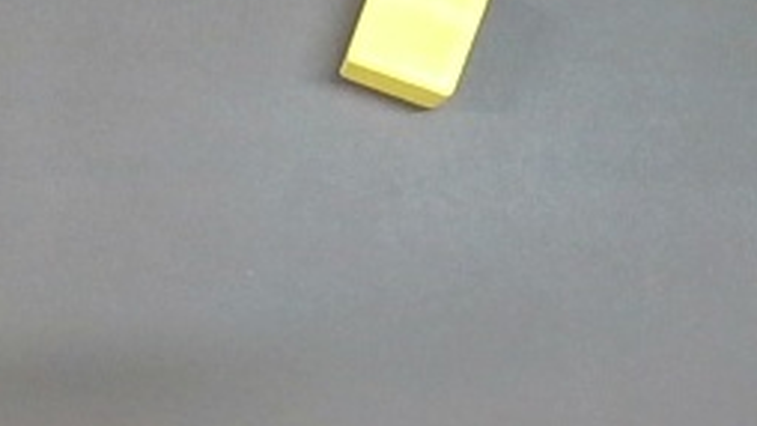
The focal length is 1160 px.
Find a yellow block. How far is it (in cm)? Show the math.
Location: (418, 25)
Edge pixels: (361, 13), (470, 53)
Apparent size = √((470 - 361)² + (53 - 13)²) = 116 px
Actual size ≈ 5.1 cm
Distance from the camera = focal length × actual size / apparent size = 1160 × 5.1 / 116 = 51.0 cm
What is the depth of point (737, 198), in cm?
56.0
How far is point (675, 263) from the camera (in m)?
0.56
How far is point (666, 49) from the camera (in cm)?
55.3
